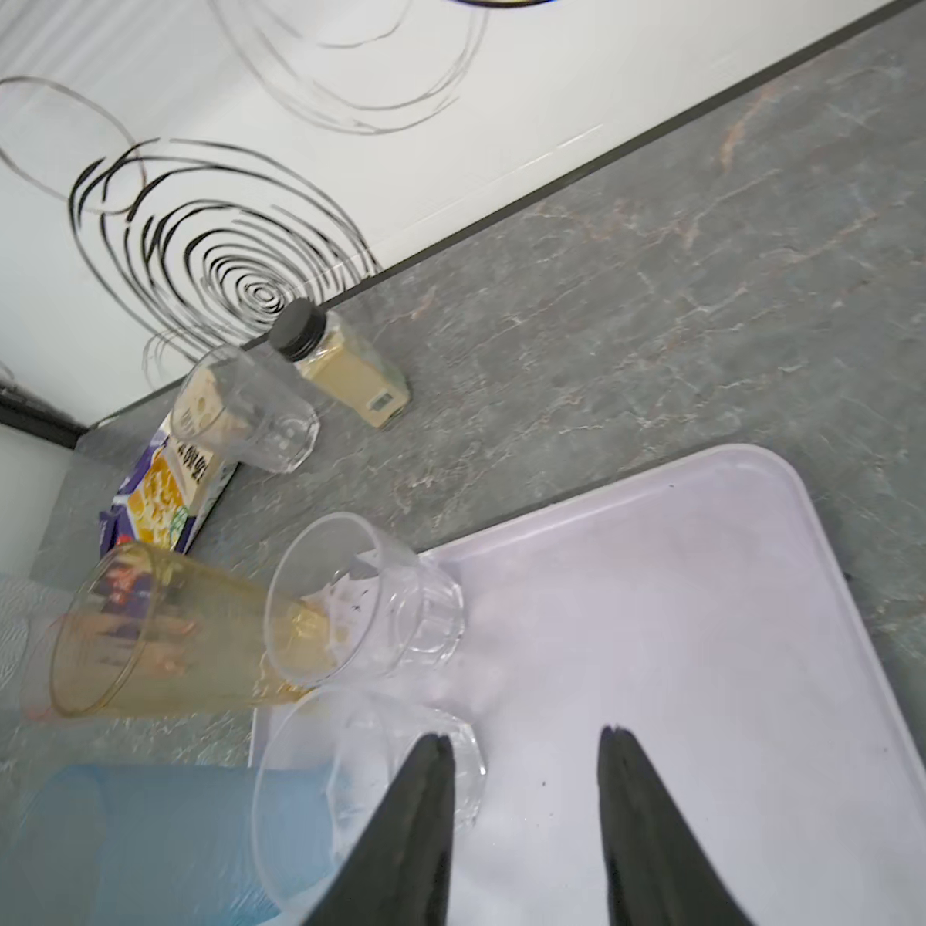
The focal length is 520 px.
With the gripper as reference, the tray near column 659, row 603 sits to the right.
Along where the gripper points, the separation between its tips and the tray near column 659, row 603 is 6 inches.
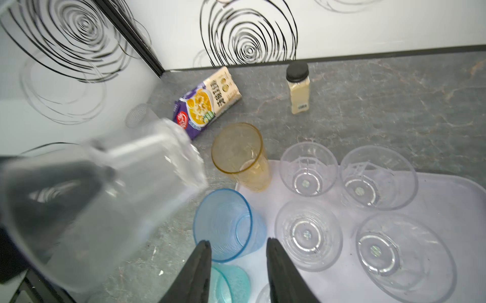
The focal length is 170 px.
With the gripper as reference, the tray near column 431, row 208 sits to the right.
Along where the gripper points, the separation between its tips and the tray near column 431, row 208 is 5 inches.
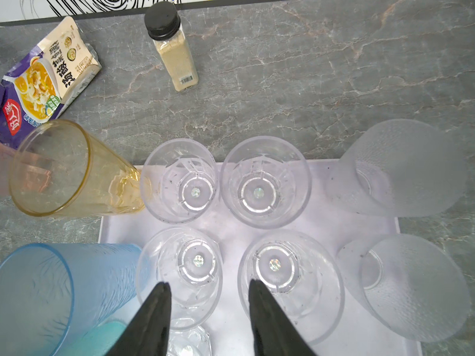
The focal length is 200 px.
With the gripper as reference, the tray near column 360, row 336 sits to the right.
Along where the gripper points, the separation between its tips and the tray near column 360, row 336 is 2 inches.
